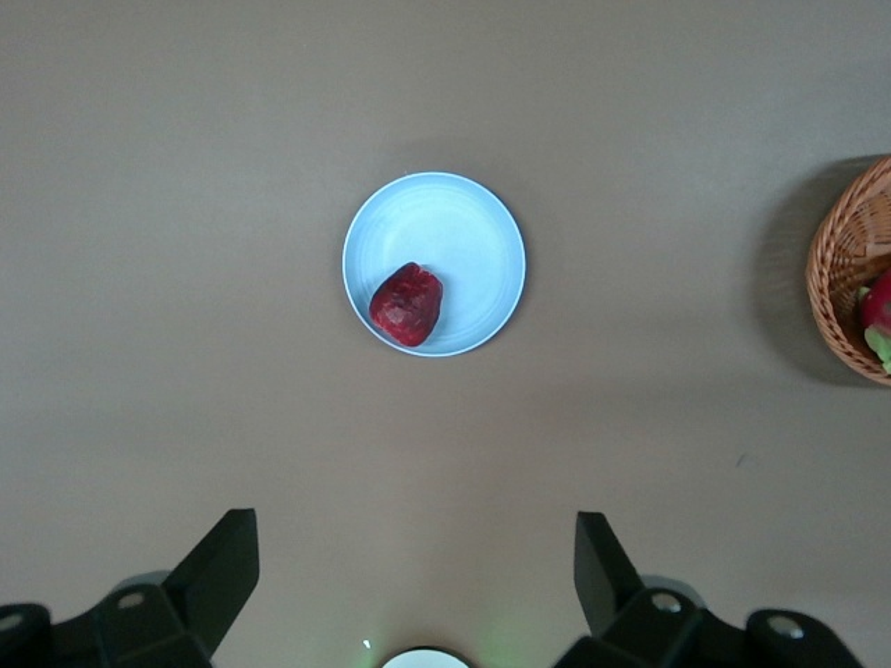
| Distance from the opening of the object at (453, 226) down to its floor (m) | 0.019 m |
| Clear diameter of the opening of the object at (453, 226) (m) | 0.187 m |
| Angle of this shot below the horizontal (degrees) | 80° |
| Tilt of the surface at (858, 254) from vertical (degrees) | 80° |
